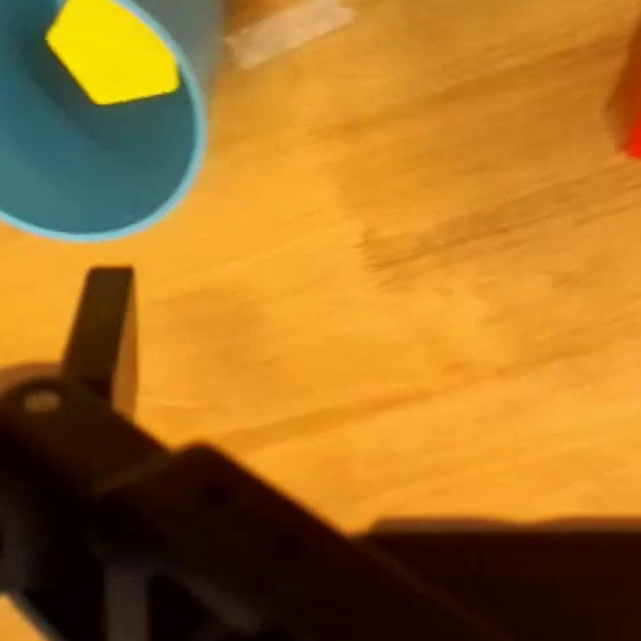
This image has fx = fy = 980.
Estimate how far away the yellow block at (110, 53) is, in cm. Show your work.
True size ≈ 3.7 cm
Edge pixels: (64, 3), (152, 97)
Size in the image = √((152 - 64)² + (97 - 3)²) = 129 px
Depth = focal length × true size / size in the image = 980 × 3.7 / 129 = 28.1 cm
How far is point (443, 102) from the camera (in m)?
0.313
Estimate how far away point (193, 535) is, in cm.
8.5
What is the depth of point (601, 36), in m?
0.292
